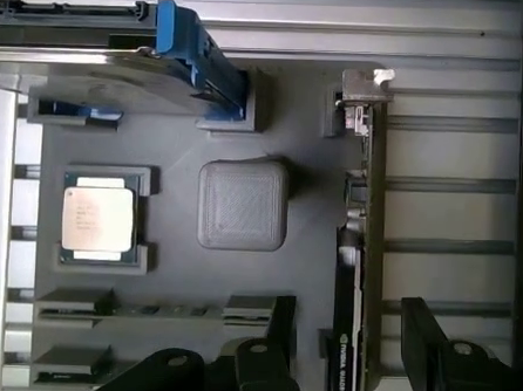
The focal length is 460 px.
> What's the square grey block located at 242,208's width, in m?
I'd say 0.029 meters.
